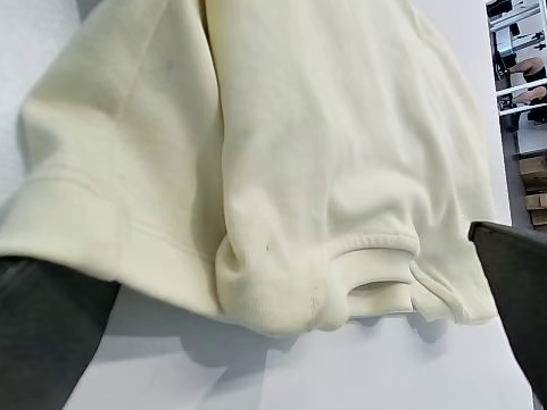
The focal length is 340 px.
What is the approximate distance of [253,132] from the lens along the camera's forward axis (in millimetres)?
97

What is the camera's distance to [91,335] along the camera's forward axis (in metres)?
0.071

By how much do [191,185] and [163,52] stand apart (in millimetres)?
32

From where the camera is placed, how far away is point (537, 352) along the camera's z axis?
0.212 feet

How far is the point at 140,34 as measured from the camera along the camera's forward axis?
8.4cm

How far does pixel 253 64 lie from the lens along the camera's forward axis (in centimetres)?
9.8

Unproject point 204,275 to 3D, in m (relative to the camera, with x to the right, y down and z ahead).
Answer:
(-0.017, 0.018, 0.089)

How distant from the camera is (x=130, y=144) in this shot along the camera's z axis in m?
0.084

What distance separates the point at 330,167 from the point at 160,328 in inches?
2.85

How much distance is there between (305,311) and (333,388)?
0.181 feet

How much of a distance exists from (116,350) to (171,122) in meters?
0.055

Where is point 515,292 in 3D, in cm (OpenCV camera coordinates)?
(5.4, 2.0, 7.3)

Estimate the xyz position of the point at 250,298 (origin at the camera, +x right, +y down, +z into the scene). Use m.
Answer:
(-0.006, 0.024, 0.089)

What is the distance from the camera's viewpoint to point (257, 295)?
89mm

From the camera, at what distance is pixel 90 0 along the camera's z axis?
0.287ft

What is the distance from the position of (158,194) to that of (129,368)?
0.136ft

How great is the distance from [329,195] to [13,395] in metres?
0.094

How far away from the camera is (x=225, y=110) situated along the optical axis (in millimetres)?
95
